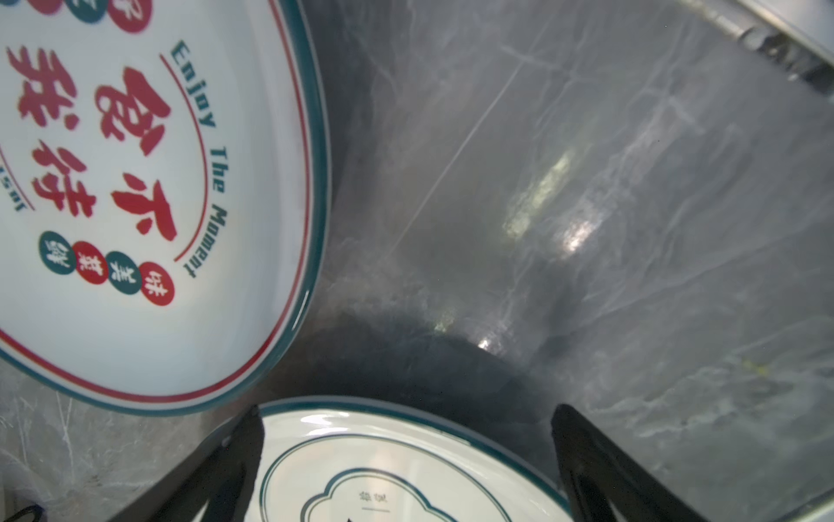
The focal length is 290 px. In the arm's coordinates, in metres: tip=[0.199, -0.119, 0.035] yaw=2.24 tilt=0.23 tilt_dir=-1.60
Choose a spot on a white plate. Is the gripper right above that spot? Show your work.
White plate: pixel (157, 279)
Where the gripper would land: (422, 362)
Offset right in the picture ≈ -0.117 m
Offset up in the picture ≈ 0.028 m
Picture right, in the arm's axes = (cos(yaw), sin(yaw)) = (cos(2.24), sin(2.24)) = (-0.620, 0.784)
Picture up, in the arm's axes = (-sin(yaw), cos(yaw)) = (-0.784, -0.620)
Move = offset right × picture right + offset up × picture up = -0.117 × (-0.620, 0.784) + 0.028 × (-0.784, -0.620) = (0.051, -0.109) m
Goal = tip + move = (0.199, -0.119) + (0.051, -0.109) = (0.250, -0.228) m
Length of the move = √(0.051² + (-0.109)²) = 0.120 m
Lined up (within 0.02 m)? 0.120 ≥ 0.02, so no
